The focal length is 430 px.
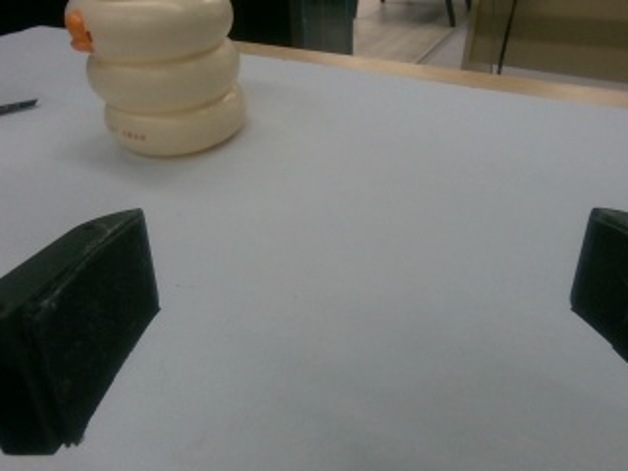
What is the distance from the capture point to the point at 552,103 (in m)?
0.345

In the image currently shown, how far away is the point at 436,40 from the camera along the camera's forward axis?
2.769 m

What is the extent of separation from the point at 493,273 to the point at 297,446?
0.391ft

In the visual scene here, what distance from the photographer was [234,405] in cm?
15.9

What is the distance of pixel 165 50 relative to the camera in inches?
10.23

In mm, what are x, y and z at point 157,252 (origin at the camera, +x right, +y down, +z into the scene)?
(-82, 9, 229)

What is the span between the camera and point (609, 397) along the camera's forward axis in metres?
0.148

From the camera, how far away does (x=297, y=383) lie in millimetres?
164

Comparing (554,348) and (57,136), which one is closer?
(554,348)

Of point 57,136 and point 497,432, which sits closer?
point 497,432

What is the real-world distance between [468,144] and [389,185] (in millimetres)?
78

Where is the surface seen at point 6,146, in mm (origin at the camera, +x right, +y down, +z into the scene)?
(-236, -69, 337)

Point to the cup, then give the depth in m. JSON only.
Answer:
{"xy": [165, 83], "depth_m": 0.271}

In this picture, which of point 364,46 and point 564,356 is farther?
point 364,46

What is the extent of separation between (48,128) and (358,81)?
0.271 m

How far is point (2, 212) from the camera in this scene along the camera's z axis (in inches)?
10.46

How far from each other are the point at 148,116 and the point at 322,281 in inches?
6.79

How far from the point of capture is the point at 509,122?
32.1 cm
